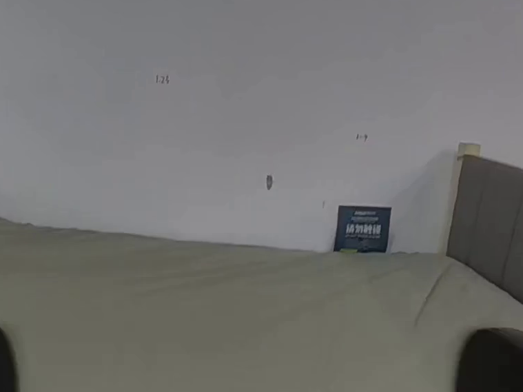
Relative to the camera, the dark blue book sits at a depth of 118 centimetres.
